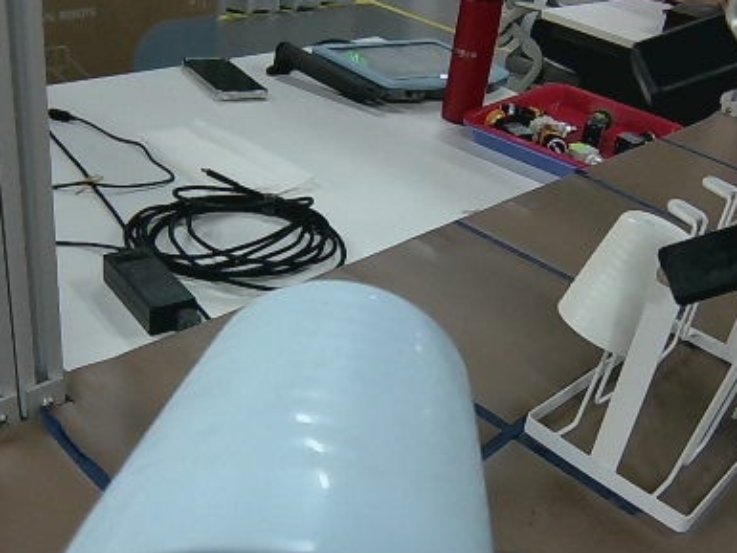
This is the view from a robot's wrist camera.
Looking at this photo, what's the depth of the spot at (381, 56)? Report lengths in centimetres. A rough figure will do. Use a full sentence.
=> Measured from the camera, the spot at (381, 56) is 153cm away.
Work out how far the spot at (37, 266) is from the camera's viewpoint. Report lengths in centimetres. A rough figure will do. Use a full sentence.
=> The distance from the camera to the spot at (37, 266) is 53cm.
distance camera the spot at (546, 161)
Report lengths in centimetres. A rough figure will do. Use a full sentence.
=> In camera coordinates, the spot at (546, 161) has a depth of 124cm.
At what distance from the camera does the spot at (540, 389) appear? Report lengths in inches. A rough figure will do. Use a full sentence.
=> Seen from the camera, the spot at (540, 389) lies at a depth of 27in.
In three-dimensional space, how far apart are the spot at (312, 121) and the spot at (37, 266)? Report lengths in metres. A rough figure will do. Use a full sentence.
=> Measured point to point, the spot at (312, 121) and the spot at (37, 266) are 0.82m apart.
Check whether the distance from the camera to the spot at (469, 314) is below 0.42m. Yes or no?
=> no
